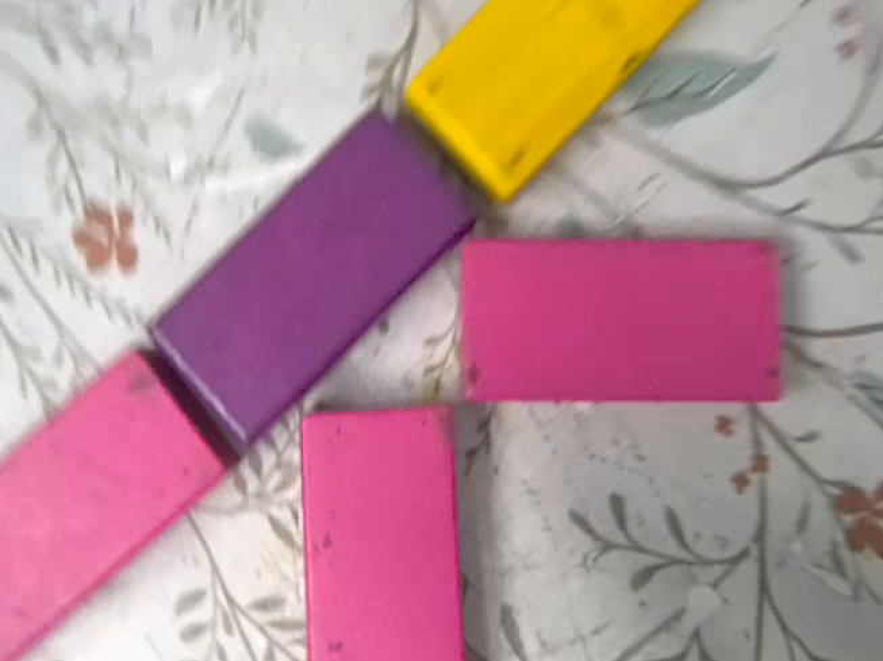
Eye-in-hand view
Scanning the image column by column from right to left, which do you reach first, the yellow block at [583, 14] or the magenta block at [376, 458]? The yellow block
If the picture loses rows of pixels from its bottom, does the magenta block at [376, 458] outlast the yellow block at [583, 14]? No
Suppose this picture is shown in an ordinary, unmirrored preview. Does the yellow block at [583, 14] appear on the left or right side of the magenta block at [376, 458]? Right
